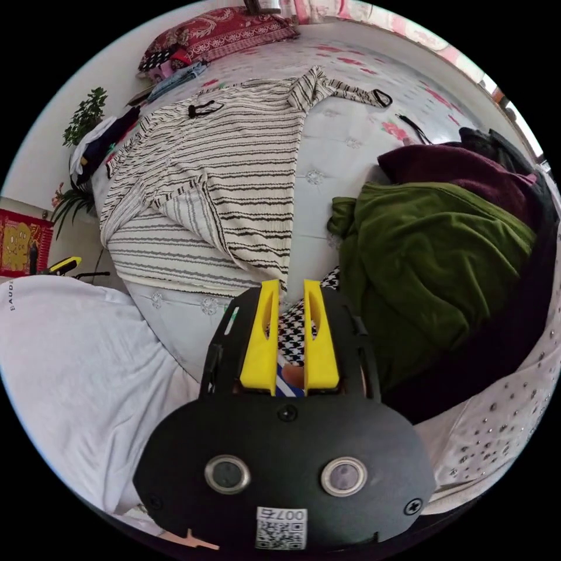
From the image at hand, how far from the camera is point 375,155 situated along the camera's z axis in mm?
298

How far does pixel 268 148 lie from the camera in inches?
12.62

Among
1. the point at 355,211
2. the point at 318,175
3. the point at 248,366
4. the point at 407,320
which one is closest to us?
the point at 248,366

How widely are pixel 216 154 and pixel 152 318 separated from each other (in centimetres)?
45.8

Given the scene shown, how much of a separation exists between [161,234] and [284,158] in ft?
1.150

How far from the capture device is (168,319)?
343 millimetres

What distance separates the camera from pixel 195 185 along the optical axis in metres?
0.336

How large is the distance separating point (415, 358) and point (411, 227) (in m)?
0.152

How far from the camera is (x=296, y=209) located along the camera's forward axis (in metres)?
0.312

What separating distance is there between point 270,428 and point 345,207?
335 mm

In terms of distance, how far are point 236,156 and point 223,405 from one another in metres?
0.462

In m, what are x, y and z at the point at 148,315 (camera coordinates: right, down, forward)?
(-0.347, 0.081, 0.354)

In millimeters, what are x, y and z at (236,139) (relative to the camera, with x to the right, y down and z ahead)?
(-113, -391, 332)

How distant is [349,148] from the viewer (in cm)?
30.4

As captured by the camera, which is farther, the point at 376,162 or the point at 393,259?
the point at 376,162

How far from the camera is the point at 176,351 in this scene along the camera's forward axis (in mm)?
343

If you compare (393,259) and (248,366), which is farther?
(393,259)

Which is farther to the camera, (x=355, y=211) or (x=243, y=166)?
(x=243, y=166)

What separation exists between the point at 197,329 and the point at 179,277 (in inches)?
4.75

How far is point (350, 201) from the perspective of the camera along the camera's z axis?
282 millimetres

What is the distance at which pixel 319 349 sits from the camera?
0.228 ft

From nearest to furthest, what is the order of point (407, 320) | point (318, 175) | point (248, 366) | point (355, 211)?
point (248, 366) < point (407, 320) < point (355, 211) < point (318, 175)

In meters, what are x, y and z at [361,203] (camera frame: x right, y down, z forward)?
(0.137, -0.135, 0.235)
